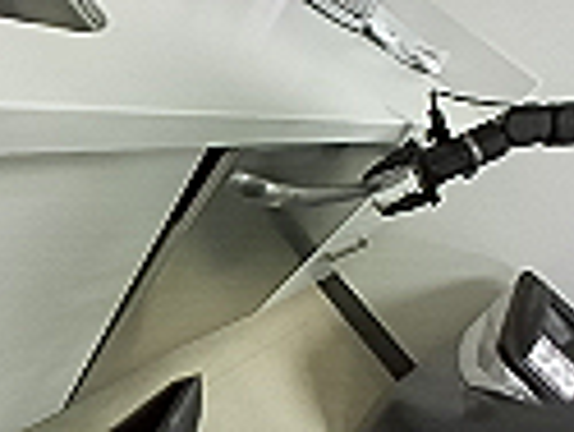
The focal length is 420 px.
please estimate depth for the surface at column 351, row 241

Approximately 1.40 m

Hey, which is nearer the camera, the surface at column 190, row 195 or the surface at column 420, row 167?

The surface at column 190, row 195

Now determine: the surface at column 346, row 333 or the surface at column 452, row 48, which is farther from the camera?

The surface at column 346, row 333

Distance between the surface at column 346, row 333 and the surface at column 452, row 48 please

Approximately 1.08 m

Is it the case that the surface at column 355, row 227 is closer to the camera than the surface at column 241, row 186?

No

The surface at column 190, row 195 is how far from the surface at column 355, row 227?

Approximately 0.83 m

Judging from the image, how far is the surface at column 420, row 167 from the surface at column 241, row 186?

Approximately 0.34 m

